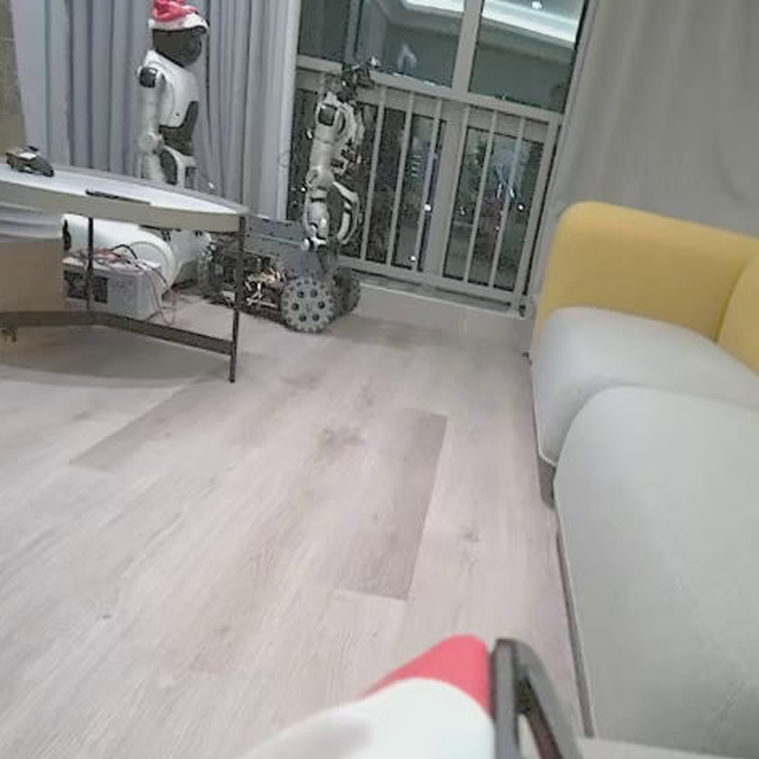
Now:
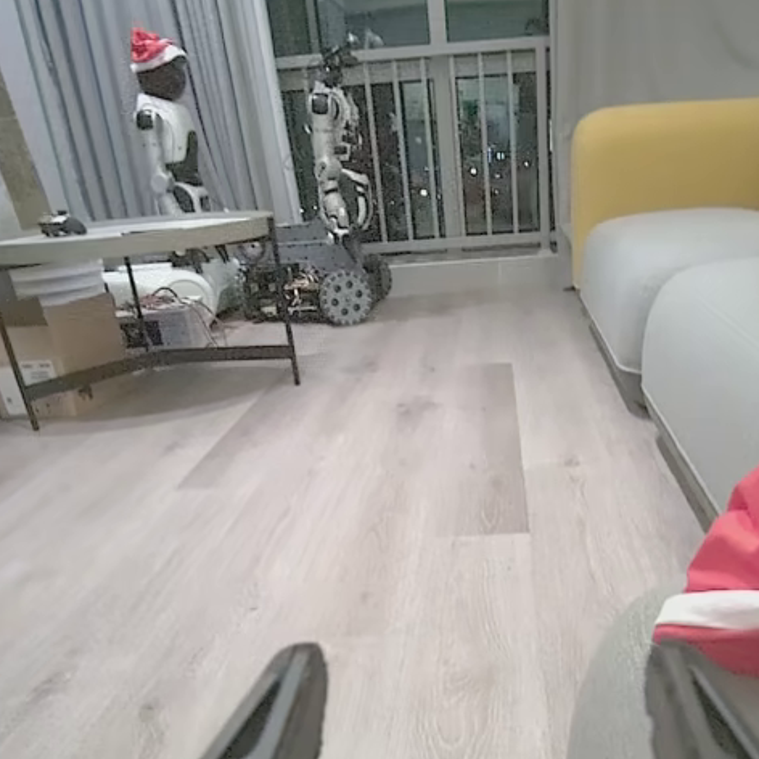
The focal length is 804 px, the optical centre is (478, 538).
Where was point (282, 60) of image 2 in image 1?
[303, 58]
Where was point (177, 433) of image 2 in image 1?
[91, 402]
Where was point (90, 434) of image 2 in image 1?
[0, 380]
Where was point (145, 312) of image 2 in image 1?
[96, 266]
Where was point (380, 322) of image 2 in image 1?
[335, 337]
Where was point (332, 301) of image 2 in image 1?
[292, 305]
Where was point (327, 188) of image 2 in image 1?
[314, 196]
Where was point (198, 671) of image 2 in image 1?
[27, 673]
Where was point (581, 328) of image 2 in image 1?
[524, 399]
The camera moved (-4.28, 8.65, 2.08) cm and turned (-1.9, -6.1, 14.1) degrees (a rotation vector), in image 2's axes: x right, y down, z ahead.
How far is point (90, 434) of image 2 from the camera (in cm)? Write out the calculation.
In image 1: (0, 380)
Lens distortion: small
With the camera's turn undone = (0, 380) rotated by (1.9, 6.1, -14.1) degrees = (81, 467)
Shift in y = 467 - 434 = 33 px
Pixels from centre = 467 - 538 = -71 px
Depth = (focal length * move down - pixels from centre * move ahead) / shift = (804 * 8.65 - (-71) * 2.08) / 33 = (6954.6 - (-147.68)) / 33 = 7102.28 / 33 = 215.2 cm
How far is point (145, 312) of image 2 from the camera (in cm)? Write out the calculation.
In image 1: (96, 266)
Lens distortion: small
With the camera's turn undone = (96, 266) rotated by (1.9, 6.1, -14.1) degrees = (138, 338)
Shift in y = 338 - 312 = 26 px
Pixels from centre = 338 - 538 = -200 px
Depth = (focal length * move down - pixels from centre * move ahead) / shift = (804 * 8.65 - (-200) * 2.08) / 26 = (6954.6 - (-416)) / 26 = 7370.6 / 26 = 283.5 cm
